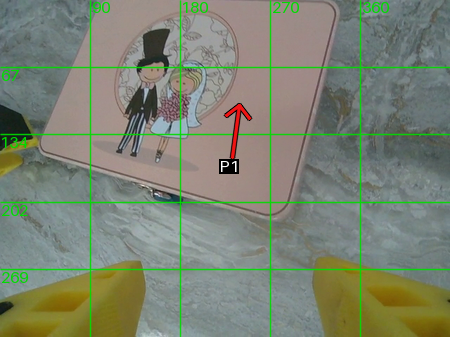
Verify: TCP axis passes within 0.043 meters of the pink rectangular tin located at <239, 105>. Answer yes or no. Yes.
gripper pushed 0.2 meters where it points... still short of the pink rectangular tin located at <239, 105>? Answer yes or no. No.
